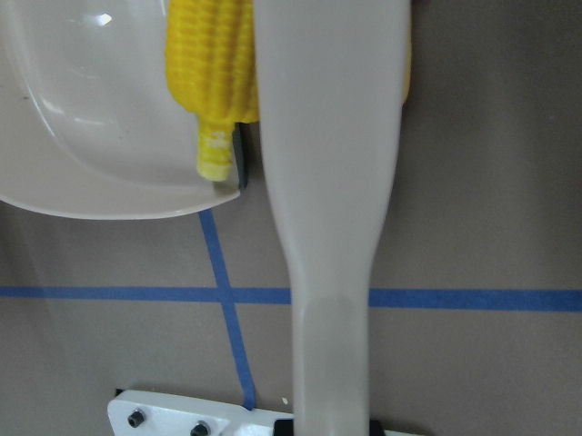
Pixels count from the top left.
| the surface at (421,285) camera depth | 20.0 centimeters |
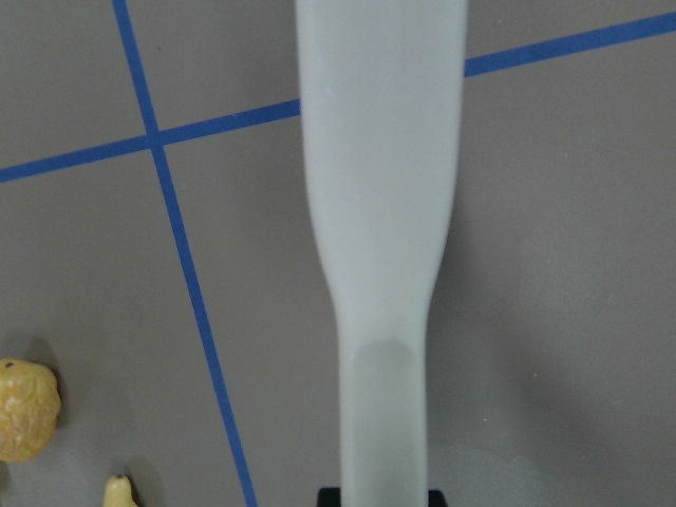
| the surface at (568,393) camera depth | 33.9 centimeters |
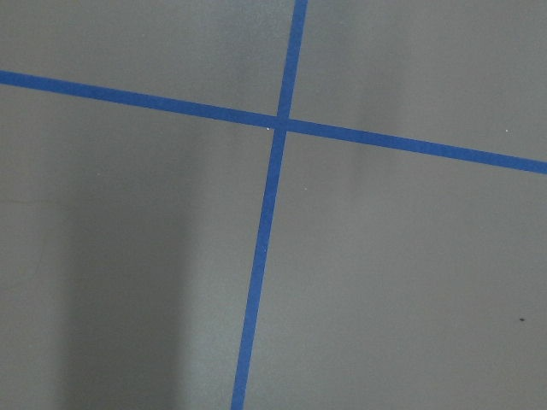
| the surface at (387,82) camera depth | 32.1 centimeters |
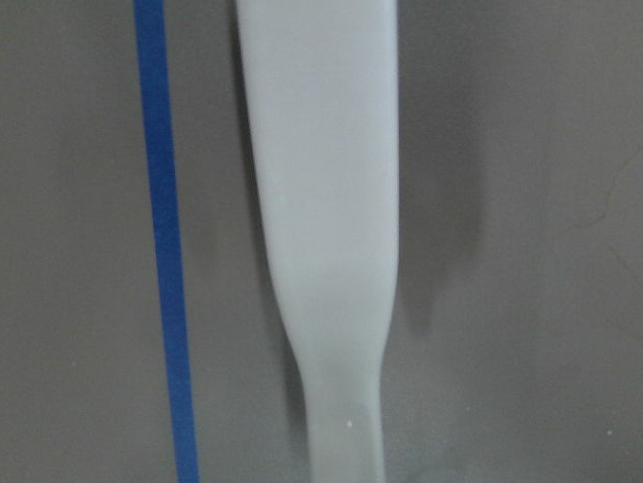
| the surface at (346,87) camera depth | 14.8 centimeters |
